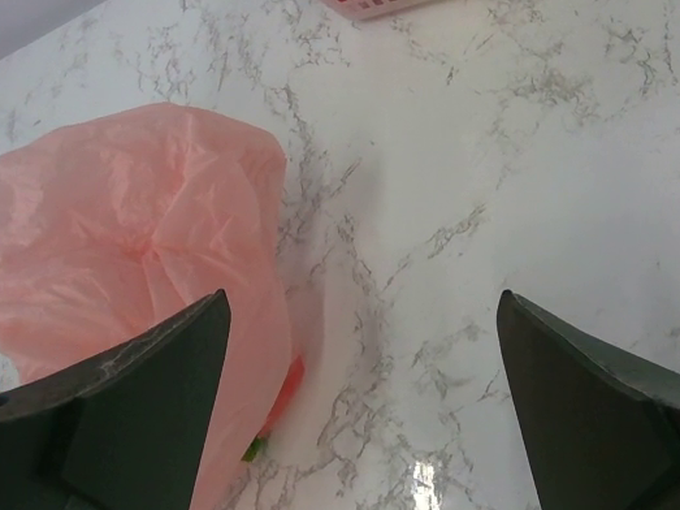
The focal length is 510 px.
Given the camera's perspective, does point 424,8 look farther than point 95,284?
Yes

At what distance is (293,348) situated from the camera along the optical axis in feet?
0.972

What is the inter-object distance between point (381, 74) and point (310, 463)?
0.246 m

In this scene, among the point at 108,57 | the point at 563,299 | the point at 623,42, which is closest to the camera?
the point at 563,299

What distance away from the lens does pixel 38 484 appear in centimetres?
6.8

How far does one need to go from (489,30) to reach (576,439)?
279 millimetres

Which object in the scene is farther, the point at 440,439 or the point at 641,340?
the point at 440,439

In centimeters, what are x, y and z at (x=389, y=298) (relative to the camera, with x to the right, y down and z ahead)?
(2.7, 2.3, 27.5)

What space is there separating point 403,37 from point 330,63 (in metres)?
0.059

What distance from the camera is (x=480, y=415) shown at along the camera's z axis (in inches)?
9.02

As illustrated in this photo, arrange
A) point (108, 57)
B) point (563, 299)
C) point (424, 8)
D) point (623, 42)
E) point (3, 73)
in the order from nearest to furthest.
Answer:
point (563, 299) → point (623, 42) → point (424, 8) → point (108, 57) → point (3, 73)

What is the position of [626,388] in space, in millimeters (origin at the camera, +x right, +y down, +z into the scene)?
(46, 21, 79)

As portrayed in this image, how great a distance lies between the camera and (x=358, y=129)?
333 millimetres

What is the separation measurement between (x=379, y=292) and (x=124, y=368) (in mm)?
196

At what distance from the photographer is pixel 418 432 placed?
24.1 centimetres

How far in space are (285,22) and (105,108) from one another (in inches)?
8.90

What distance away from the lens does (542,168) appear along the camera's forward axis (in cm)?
25.6

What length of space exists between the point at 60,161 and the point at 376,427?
0.630 feet

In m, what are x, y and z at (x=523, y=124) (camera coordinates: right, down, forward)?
(0.100, -0.072, 0.270)

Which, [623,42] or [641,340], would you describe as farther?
[623,42]

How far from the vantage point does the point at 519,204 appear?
255mm

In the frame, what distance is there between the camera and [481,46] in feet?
1.000

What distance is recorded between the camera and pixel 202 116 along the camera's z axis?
240mm
